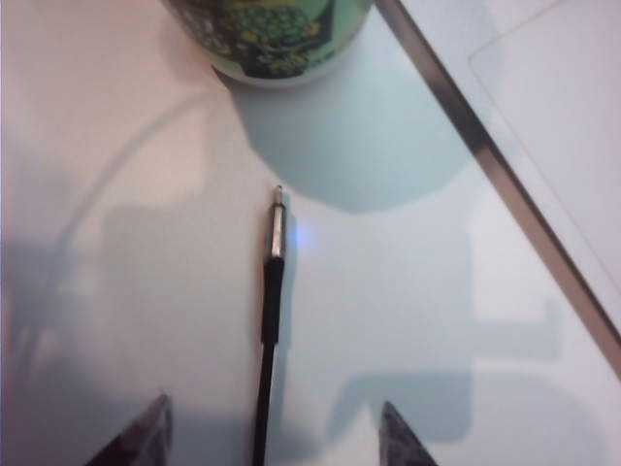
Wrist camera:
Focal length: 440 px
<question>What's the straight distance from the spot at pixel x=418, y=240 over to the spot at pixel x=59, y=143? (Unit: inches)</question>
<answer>5.2</answer>
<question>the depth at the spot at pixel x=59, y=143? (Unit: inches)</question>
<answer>6.3</answer>
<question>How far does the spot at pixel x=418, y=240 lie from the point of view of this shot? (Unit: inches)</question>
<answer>6.0</answer>
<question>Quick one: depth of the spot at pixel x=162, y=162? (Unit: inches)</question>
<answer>6.2</answer>
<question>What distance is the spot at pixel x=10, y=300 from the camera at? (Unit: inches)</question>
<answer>6.1</answer>
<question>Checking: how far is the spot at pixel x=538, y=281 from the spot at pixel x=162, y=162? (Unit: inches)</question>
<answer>5.4</answer>
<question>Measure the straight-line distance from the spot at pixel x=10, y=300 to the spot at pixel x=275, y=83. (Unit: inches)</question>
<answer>4.7</answer>
